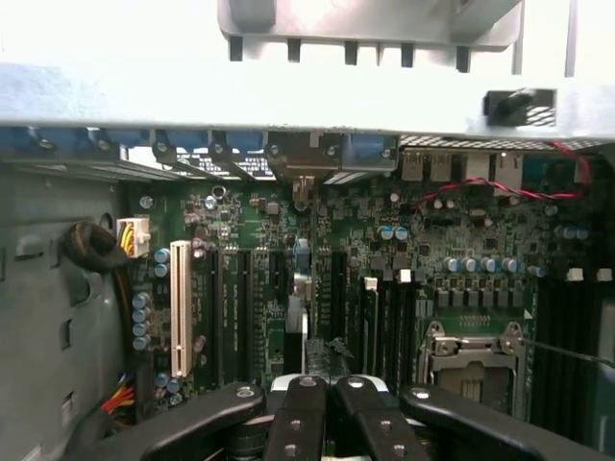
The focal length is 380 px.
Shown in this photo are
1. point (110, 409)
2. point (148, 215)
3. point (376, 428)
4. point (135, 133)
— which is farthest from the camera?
point (148, 215)

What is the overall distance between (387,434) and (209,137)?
10.6 centimetres

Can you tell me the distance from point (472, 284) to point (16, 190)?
0.258m

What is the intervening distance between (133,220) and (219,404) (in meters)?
0.163

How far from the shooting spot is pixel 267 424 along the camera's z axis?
3.72 inches

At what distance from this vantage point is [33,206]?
16.3cm

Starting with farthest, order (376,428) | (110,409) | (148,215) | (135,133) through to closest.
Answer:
(148,215), (110,409), (135,133), (376,428)

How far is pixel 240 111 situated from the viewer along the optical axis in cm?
9.5

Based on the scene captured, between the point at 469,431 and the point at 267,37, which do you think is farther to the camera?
the point at 267,37

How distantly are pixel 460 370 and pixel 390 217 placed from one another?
11.7 cm

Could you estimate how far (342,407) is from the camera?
0.099 m

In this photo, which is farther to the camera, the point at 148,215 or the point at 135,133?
the point at 148,215

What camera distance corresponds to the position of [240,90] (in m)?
0.095

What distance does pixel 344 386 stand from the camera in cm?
10.9

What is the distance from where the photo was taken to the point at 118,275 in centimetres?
23.6

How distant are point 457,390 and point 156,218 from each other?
23.5 centimetres

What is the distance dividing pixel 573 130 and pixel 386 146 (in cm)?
5.7

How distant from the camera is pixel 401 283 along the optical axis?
0.241m

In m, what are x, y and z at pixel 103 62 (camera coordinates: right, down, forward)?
(-0.050, -0.043, 0.093)

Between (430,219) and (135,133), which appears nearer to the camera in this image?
(135,133)

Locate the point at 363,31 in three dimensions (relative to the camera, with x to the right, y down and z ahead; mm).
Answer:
(39, -140, 258)

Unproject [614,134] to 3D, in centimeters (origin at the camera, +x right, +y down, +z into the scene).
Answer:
(8.4, -2.7, 10.2)

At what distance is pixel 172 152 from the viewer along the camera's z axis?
137 mm
